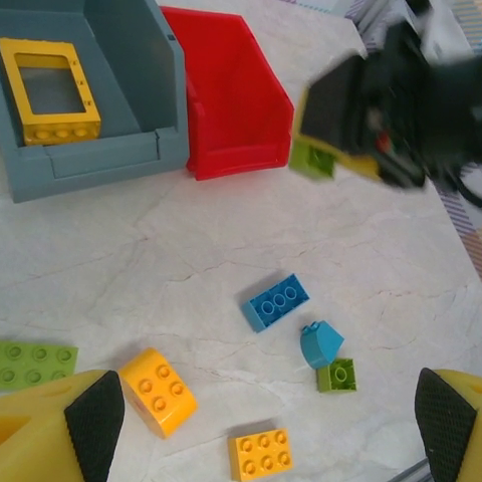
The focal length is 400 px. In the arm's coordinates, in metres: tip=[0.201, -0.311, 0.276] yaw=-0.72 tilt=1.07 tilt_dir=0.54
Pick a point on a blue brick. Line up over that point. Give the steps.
Blue brick: pixel (276, 301)
Where the gripper would land: (101, 447)
Gap right in the picture ≈ 0.139 m
Gap up in the picture ≈ 0.133 m
Picture right, in the arm's axes = (cos(yaw), sin(yaw)) = (cos(-0.72), sin(-0.72)) = (0.752, -0.659)
Picture up, in the arm's axes = (-sin(yaw), cos(yaw)) = (0.659, 0.752)
Move = gap right × picture right + gap up × picture up = 0.139 × (0.752, -0.659) + 0.133 × (0.659, 0.752) = (0.192, 0.008) m
Goal = tip + move = (0.201, -0.311) + (0.192, 0.008) = (0.393, -0.303) m
Distance to move = √(0.192² + 0.008²) = 0.192 m
Lined up already (within 0.02 m)? 0.192 ≥ 0.02, so no
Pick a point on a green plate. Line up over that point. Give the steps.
Green plate: pixel (16, 364)
Where the gripper would land: (101, 447)
Gap right in the picture ≈ -0.068 m
Gap up in the picture ≈ 0.049 m
Picture right, in the arm's axes = (cos(yaw), sin(yaw)) = (cos(-0.72), sin(-0.72)) = (0.752, -0.659)
Picture up, in the arm's axes = (-sin(yaw), cos(yaw)) = (0.659, 0.752)
Move = gap right × picture right + gap up × picture up = -0.068 × (0.752, -0.659) + 0.049 × (0.659, 0.752) = (-0.019, 0.082) m
Goal = tip + move = (0.201, -0.311) + (-0.019, 0.082) = (0.182, -0.229) m
Distance to move = √((-0.019)² + 0.082²) = 0.084 m
Lined up already (within 0.02 m)? 0.084 ≥ 0.02, so no
